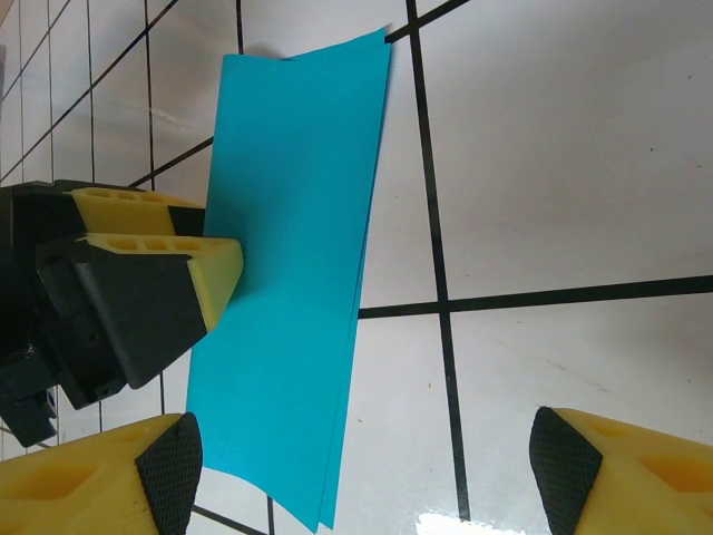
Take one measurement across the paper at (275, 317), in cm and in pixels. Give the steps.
True span ≈ 19.8 cm
Opposite edges: (255, 484), (307, 55)
Span in the image = sqrt((307 - 255)^2 + (484 - 55)^2) = 432 px
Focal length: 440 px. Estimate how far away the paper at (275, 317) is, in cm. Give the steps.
Distance from the camera = focal length * true span / span in the image = 440 * 19.8 / 432 = 20.2 cm
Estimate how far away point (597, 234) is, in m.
0.117
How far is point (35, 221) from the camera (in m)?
0.181
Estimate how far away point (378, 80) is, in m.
0.165
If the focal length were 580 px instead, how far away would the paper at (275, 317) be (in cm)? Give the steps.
Distance from the camera = focal length * true span / span in the image = 580 * 19.8 / 432 = 26.6 cm
